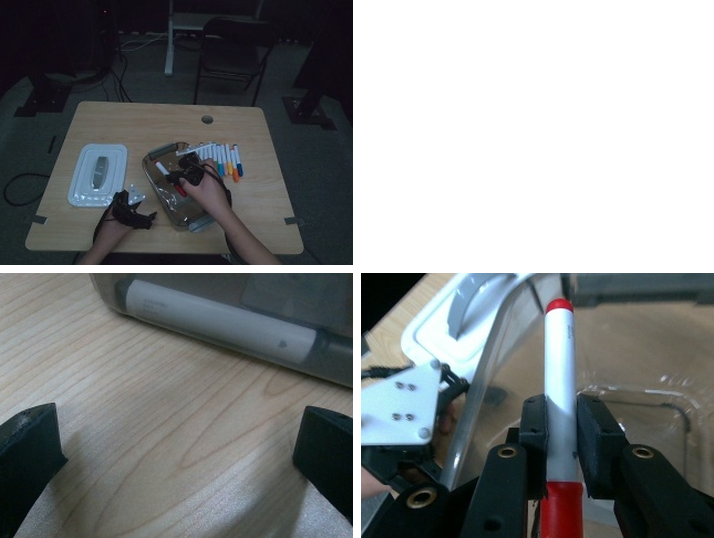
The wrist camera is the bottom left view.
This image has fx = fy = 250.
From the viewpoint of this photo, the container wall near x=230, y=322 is 10.7 cm away.
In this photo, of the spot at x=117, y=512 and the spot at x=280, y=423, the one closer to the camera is the spot at x=117, y=512.
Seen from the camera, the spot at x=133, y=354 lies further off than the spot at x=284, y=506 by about 2.3 cm.
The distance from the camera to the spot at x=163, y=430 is 10.2 cm.
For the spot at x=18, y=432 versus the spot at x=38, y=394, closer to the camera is the spot at x=18, y=432.
